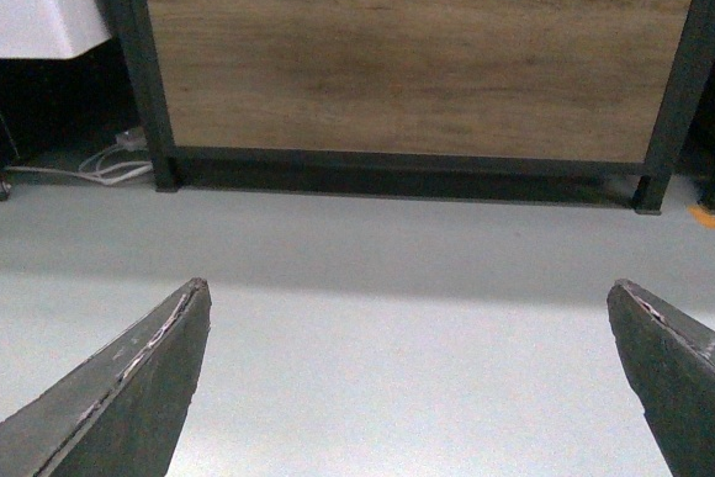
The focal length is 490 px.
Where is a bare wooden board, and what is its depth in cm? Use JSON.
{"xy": [476, 46], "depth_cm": 91.0}
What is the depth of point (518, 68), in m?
0.92
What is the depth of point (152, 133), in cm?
108.2
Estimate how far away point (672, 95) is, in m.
0.92
